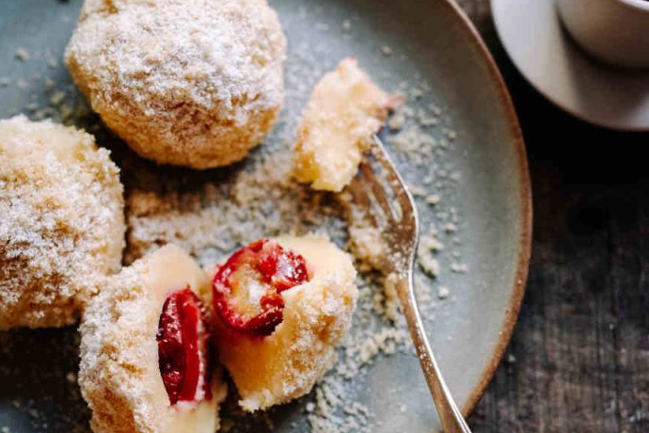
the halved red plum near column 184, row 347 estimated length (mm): 38
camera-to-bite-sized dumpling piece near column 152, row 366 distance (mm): 509
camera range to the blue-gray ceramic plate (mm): 544
